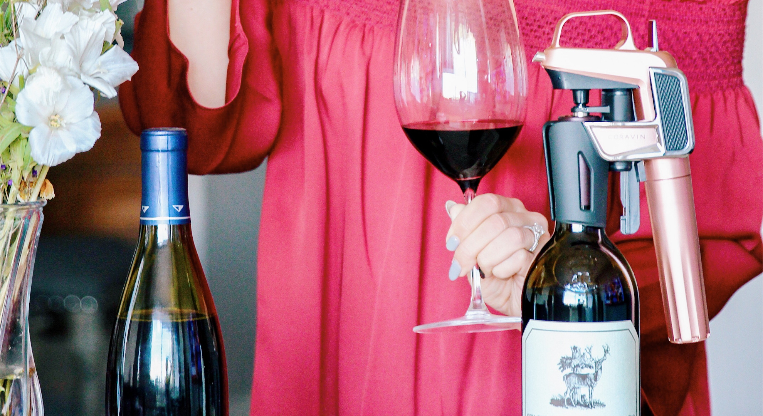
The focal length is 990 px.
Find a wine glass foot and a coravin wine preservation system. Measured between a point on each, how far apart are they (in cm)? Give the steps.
Wine glass foot: pixel (472, 324), depth ≈ 72.2 cm
Coravin wine preservation system: pixel (636, 154), depth ≈ 61.5 cm
Difference across the image ≈ 15.0 cm
Depth difference = 72.2 - 61.5 = 10.7 cm
Distance = √(difference across the image² + depth difference²) = √(15.0² + 10.7²) = 18.4 cm
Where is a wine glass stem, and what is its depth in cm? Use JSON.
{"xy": [474, 275], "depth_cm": 74.8}
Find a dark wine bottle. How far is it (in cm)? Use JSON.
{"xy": [165, 302], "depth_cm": 69.4}
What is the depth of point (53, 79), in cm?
60.8
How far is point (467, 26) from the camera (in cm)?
69.0
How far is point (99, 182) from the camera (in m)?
0.811
